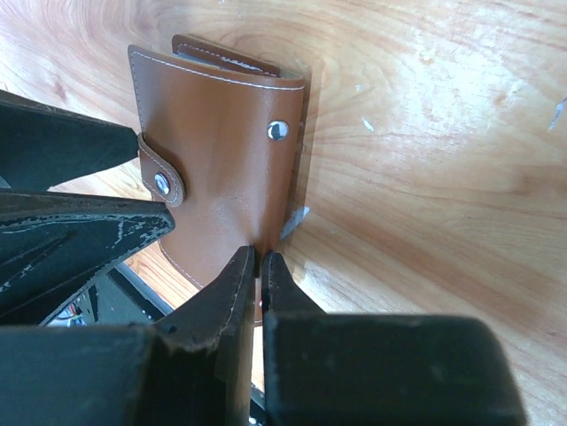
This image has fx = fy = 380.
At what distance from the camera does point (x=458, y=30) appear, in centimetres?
I'd say 8.8 centimetres.
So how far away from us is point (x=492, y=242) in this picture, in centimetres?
Somewhere near 10.0 centimetres.
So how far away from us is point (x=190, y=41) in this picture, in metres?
0.150 metres or so.
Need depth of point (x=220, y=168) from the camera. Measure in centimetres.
Point (x=220, y=168) sits about 14.2 centimetres away.
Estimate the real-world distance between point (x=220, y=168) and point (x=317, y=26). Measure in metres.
roughly 0.060 metres
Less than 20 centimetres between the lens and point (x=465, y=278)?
Yep.
